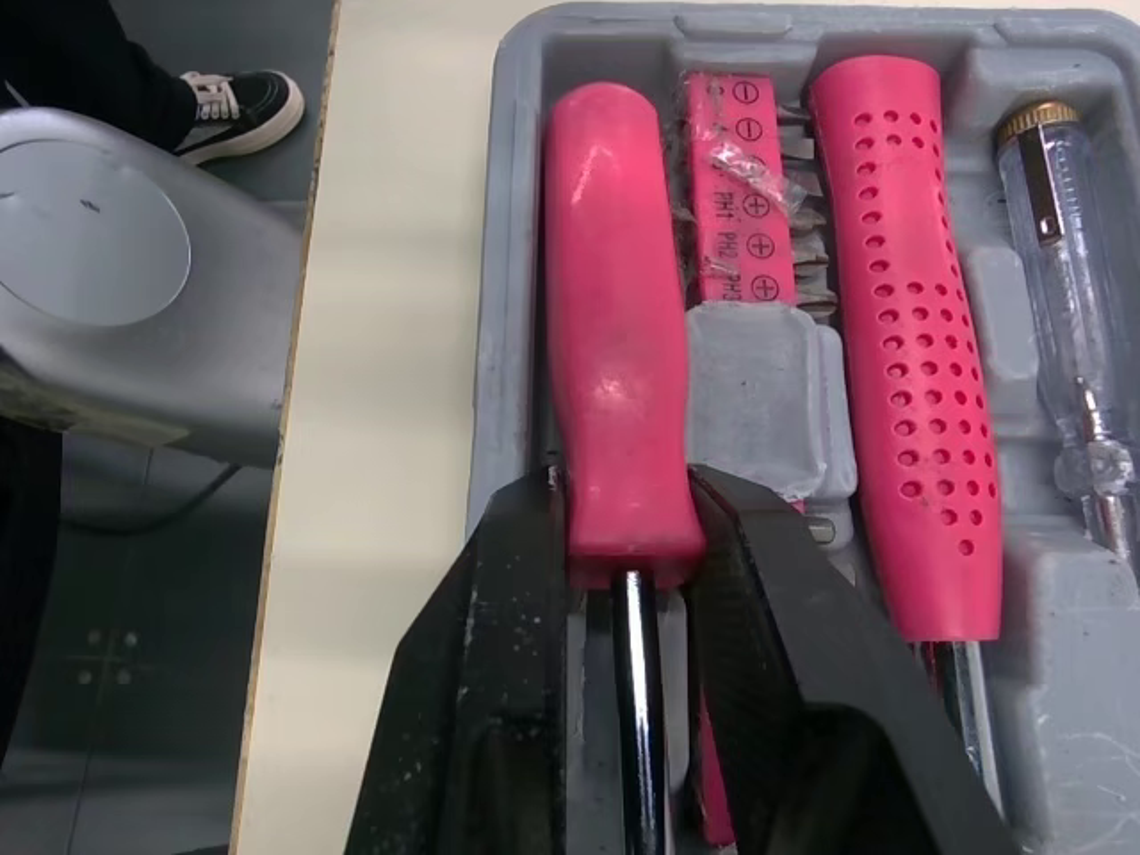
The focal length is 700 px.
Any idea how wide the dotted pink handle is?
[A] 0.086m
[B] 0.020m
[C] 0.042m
B
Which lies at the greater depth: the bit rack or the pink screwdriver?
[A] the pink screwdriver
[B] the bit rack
B
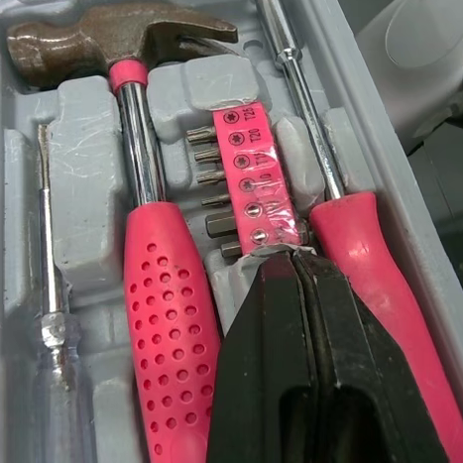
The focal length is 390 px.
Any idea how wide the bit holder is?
0.016m
